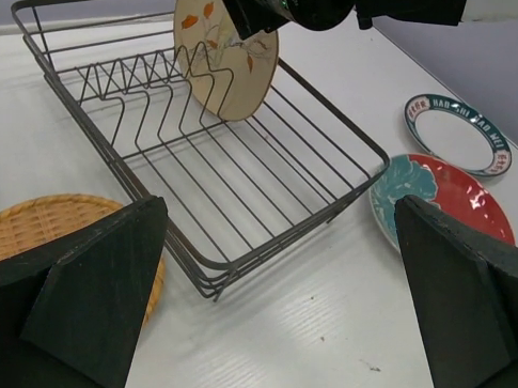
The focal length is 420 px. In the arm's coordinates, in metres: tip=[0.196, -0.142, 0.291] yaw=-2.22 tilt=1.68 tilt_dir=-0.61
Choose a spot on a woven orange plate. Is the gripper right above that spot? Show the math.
Woven orange plate: at (31, 223)
Spot straight below the gripper: below the picture
Error right in the picture ≈ -0.182 m
Error up in the picture ≈ 0.142 m
Picture right, in the arm's axes = (cos(yaw), sin(yaw)) = (cos(-2.22), sin(-2.22)) = (-0.605, -0.797)
Picture up, in the arm's axes = (-sin(yaw), cos(yaw)) = (0.797, -0.605)
Move = error right * picture right + error up * picture up = -0.182 * (-0.605, -0.797) + 0.142 * (0.797, -0.605) = (0.223, 0.059) m
Goal = tip + move = (0.196, -0.142) + (0.223, 0.059) = (0.419, -0.083) m
Length of the move = sqrt(0.223^2 + 0.059^2) = 0.231 m
Lined up (within 0.02 m)? 0.231 >= 0.02, so no
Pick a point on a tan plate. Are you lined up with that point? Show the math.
Tan plate: at (231, 74)
Spot straight below the gripper: below the picture
Error right in the picture ≈ -0.025 m
Error up in the picture ≈ 0.360 m
Picture right, in the arm's axes = (cos(yaw), sin(yaw)) = (cos(-2.22), sin(-2.22)) = (-0.605, -0.797)
Picture up, in the arm's axes = (-sin(yaw), cos(yaw)) = (0.797, -0.605)
Move = error right * picture right + error up * picture up = -0.025 * (-0.605, -0.797) + 0.360 * (0.797, -0.605) = (0.302, -0.198) m
Goal = tip + move = (0.196, -0.142) + (0.302, -0.198) = (0.498, -0.340) m
Length of the move = sqrt(0.302^2 + (-0.198)^2) = 0.361 m
Lined up (within 0.02 m)? 0.361 >= 0.02, so no
